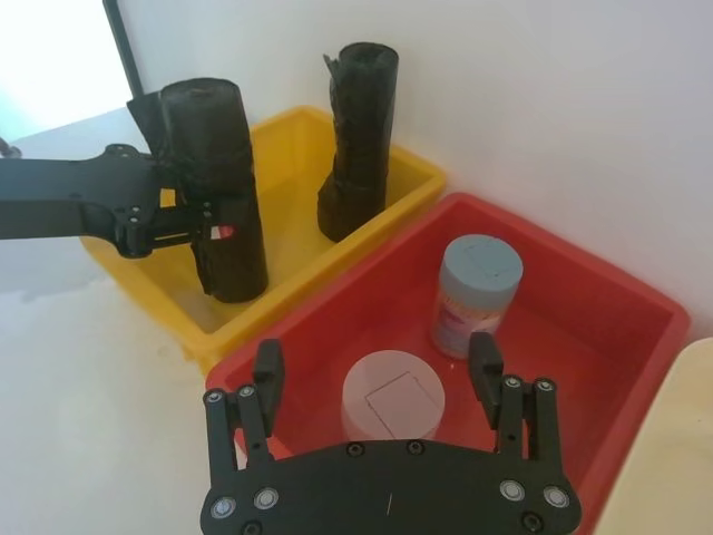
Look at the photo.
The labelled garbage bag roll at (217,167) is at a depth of 9.9 in.
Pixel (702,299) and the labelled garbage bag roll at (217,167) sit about 12.1 in from each other.
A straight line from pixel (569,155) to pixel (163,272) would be 12.9 in long.
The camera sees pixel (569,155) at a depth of 11.2 in.
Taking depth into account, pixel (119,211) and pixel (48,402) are 6.2 in apart.
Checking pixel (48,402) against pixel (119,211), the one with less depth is pixel (119,211).
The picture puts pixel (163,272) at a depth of 14.8 in.
